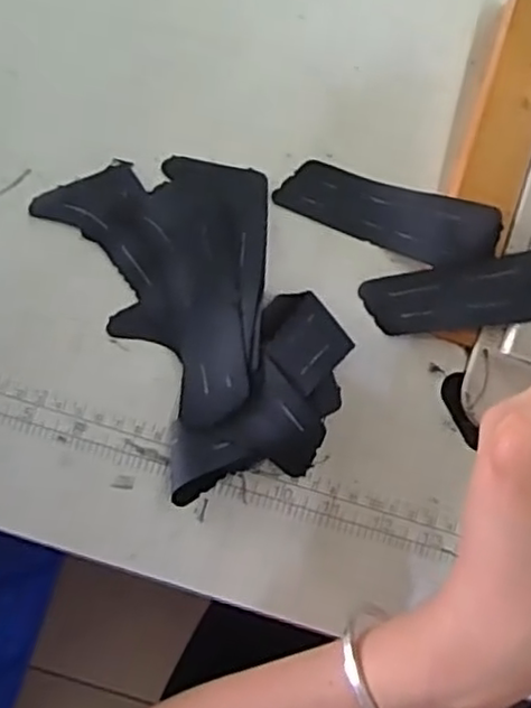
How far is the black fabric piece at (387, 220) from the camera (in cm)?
37.5
